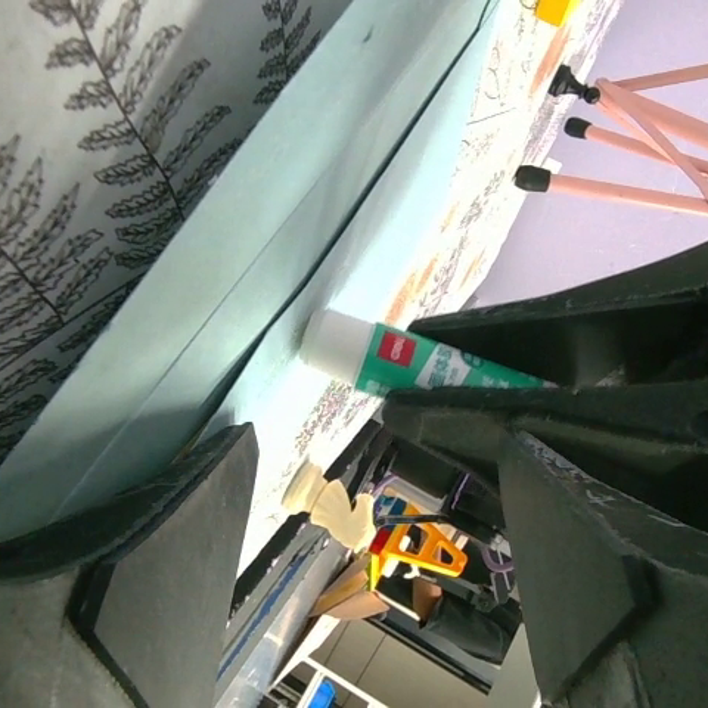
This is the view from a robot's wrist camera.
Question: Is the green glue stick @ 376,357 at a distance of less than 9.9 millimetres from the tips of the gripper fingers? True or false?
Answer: false

